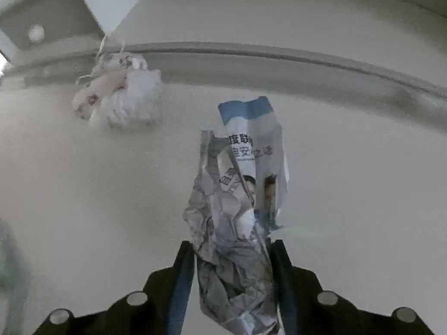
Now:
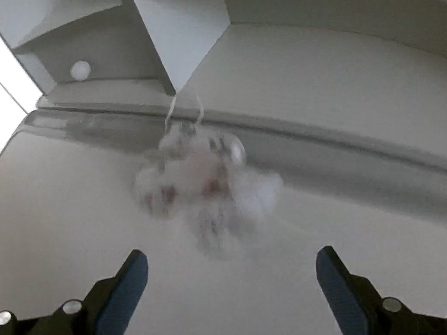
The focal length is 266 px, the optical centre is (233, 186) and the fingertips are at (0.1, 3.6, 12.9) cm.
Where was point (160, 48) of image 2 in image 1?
[92, 6]
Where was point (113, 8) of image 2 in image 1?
out of view
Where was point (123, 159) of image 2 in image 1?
[67, 89]
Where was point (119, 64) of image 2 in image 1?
[66, 25]
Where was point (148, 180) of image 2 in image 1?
[80, 96]
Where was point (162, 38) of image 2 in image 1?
out of view
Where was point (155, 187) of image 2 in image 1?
[84, 99]
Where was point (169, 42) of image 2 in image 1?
[100, 0]
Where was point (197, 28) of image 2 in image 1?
out of view
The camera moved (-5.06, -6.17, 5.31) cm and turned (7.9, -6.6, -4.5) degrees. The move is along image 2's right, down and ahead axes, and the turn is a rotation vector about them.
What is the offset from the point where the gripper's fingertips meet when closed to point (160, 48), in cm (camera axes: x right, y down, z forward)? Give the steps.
In image 1: (92, 6)
Lens distortion: too large to triangulate
Depth by eye ~ 19.6 cm
Right of the camera ~ -6.1 cm
Down from the camera ~ -11.6 cm
Offset = (right, down, depth) - fingertips = (-6.1, -11.6, 19.6) - (0.1, 3.6, 12.9) = (-6.2, -15.2, 6.7) cm
If I closed now, would that point be between the fingertips? no
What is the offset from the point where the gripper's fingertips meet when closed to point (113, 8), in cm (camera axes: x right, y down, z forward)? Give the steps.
In image 1: out of view, so can't triangulate
Depth by eye ~ 18.1 cm
Right of the camera ~ -10.8 cm
Down from the camera ~ -16.0 cm
Offset = (right, down, depth) - fingertips = (-10.8, -16.0, 18.1) - (0.1, 3.6, 12.9) = (-10.9, -19.6, 5.2) cm
If I closed now, would that point be between the fingertips? no
